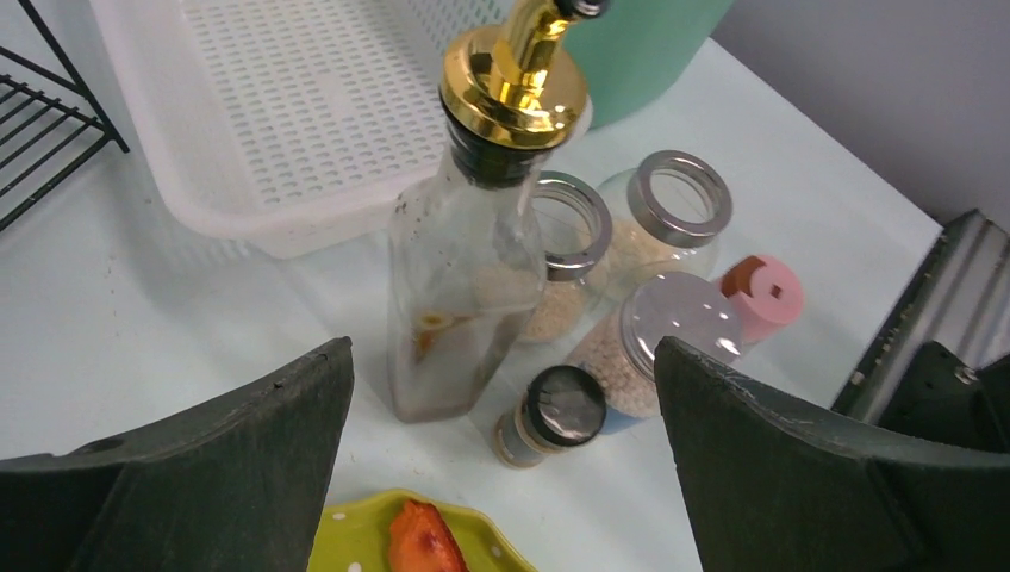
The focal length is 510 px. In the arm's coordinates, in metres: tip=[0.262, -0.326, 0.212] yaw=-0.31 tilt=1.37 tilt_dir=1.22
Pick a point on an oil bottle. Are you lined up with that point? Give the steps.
Oil bottle: at (465, 286)
Going straight down, the gripper lands at: (439, 467)
Error right in the image ≈ -0.011 m (measured in the arm's xy plane; from this camera angle, the point appears right of the landing spot)
Error up in the image ≈ 0.027 m
Image right, in the arm's axes = (cos(yaw), sin(yaw)) = (cos(-0.31), sin(-0.31)) = (0.952, -0.305)
Image up, in the arm's axes = (-sin(yaw), cos(yaw)) = (0.305, 0.952)
Move = error right × image right + error up × image up = -0.011 × (0.952, -0.305) + 0.027 × (0.305, 0.952) = (-0.002, 0.029) m
New position = tip + move = (0.262, -0.326) + (-0.002, 0.029) = (0.260, -0.297) m
Length of the move = √((-0.002)² + 0.029²) = 0.029 m
Lined up (within 0.02 m)? 0.029 ≥ 0.02, so no
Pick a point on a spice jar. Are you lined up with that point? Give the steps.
Spice jar: at (554, 411)
Going straight down, the gripper lands at: (439, 467)
Error right in the image ≈ 0.045 m
Error up in the image ≈ 0.010 m
Image right, in the arm's axes = (cos(yaw), sin(yaw)) = (cos(-0.31), sin(-0.31)) = (0.952, -0.305)
Image up, in the arm's axes = (-sin(yaw), cos(yaw)) = (0.305, 0.952)
Move = error right × image right + error up × image up = 0.045 × (0.952, -0.305) + 0.010 × (0.305, 0.952) = (0.046, -0.004) m
New position = tip + move = (0.262, -0.326) + (0.046, -0.004) = (0.308, -0.330) m
Length of the move = √(0.046² + (-0.004)²) = 0.046 m
Lined up (within 0.02 m)? 0.046 ≥ 0.02, so no
